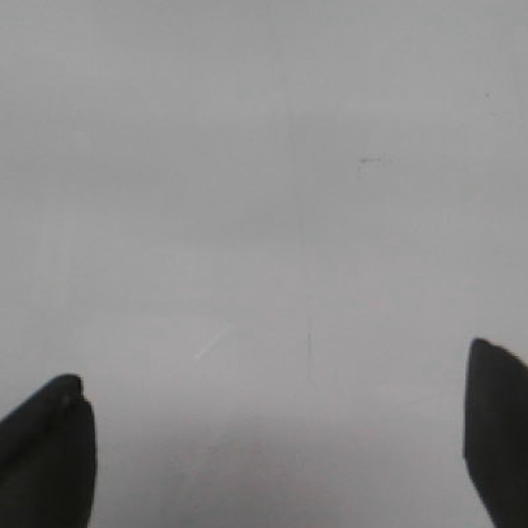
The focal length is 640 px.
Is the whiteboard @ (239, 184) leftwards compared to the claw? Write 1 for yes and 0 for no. 1
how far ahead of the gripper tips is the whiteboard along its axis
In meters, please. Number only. 0.181
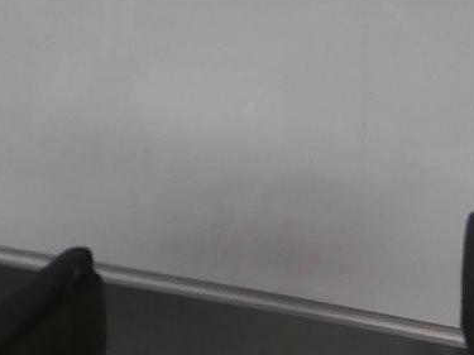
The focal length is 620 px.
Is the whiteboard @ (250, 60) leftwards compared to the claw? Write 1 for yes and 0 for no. 1
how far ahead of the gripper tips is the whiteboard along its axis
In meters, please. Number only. 0.210
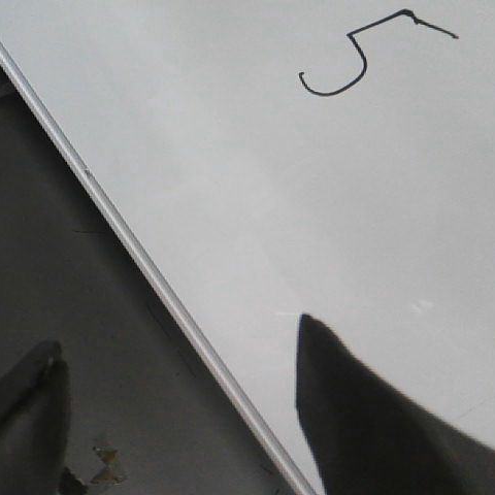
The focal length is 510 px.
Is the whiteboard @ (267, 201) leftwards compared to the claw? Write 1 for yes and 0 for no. 0
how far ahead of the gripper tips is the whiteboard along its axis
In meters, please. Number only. 0.296
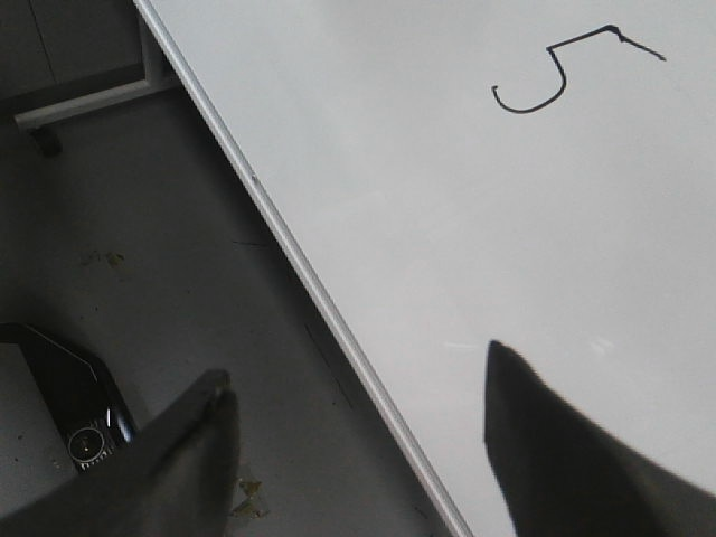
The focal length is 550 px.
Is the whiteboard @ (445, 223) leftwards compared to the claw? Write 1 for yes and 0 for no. 0
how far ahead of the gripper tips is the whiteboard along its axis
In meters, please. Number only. 0.297
